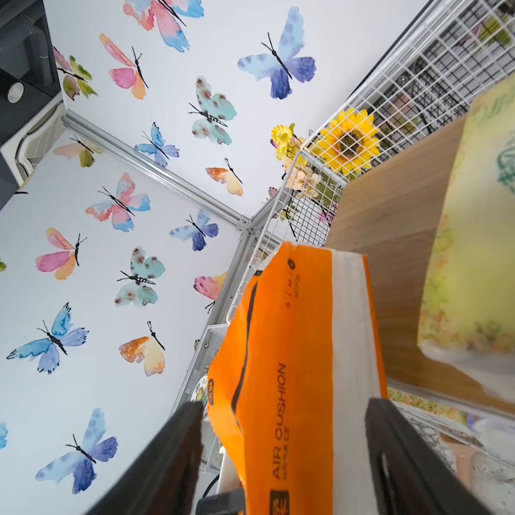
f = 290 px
Query: How much do the fingers need to go left or right to get in line with the pack at (x=291, y=379)? Answer in m.
Result: Right by 0.005 meters
Query: How far forward along the gripper's axis does the pack at (x=291, y=379) sit relative to the gripper's fingertips? Answer in m.
Result: 0.022 meters
